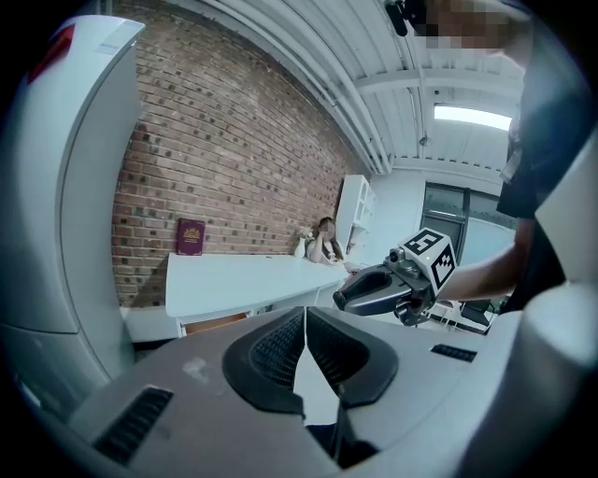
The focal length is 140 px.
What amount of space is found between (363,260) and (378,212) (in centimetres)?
97.2

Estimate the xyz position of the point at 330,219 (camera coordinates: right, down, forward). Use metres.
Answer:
(0.319, -0.216, 1.574)

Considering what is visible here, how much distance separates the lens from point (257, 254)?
1175 millimetres

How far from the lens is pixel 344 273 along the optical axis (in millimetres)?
1293

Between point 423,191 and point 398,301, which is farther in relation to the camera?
point 423,191

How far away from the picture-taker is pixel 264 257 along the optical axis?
1.15m

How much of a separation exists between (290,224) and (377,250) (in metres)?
1.88

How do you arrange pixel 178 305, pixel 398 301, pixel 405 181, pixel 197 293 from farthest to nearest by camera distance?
pixel 405 181 > pixel 197 293 > pixel 178 305 > pixel 398 301

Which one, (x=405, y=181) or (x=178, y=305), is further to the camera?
(x=405, y=181)

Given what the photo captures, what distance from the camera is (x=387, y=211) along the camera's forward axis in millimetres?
2424

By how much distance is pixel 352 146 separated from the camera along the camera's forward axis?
1.93 m

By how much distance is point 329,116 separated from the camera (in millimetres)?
1411

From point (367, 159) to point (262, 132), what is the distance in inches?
78.92

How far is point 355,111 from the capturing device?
4.189ft

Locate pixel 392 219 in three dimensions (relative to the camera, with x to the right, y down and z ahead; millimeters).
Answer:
(1684, -353, 2353)

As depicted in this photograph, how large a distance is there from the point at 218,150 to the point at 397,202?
9.321 feet

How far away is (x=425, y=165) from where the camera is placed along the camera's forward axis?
200.4cm

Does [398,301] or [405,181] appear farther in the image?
[405,181]

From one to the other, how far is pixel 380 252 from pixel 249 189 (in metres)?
2.39

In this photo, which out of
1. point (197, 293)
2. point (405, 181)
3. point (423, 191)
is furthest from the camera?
point (405, 181)

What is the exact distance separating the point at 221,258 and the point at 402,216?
9.245 feet

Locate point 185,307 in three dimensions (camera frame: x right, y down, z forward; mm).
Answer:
(-377, 223, 353)

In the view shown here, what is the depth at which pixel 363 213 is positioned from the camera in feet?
6.41
